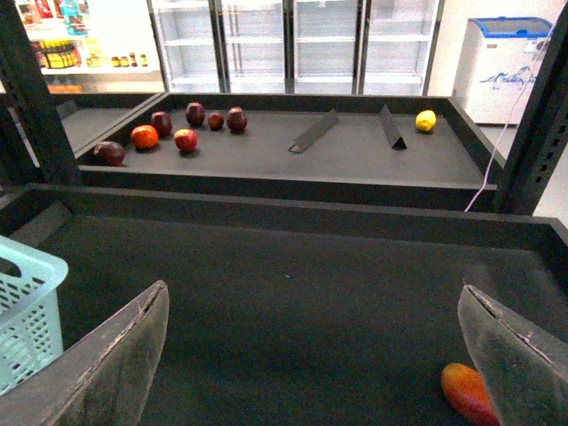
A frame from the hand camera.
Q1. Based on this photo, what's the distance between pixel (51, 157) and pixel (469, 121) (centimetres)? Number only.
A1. 131.0

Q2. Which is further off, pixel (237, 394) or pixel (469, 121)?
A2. pixel (469, 121)

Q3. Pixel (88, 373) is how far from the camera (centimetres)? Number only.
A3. 6.5

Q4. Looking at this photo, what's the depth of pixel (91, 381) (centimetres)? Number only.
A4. 6.5

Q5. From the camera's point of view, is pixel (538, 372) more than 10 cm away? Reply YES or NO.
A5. NO

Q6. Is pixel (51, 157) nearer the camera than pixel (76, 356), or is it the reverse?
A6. pixel (76, 356)

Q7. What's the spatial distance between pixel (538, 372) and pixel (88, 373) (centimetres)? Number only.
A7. 9.1

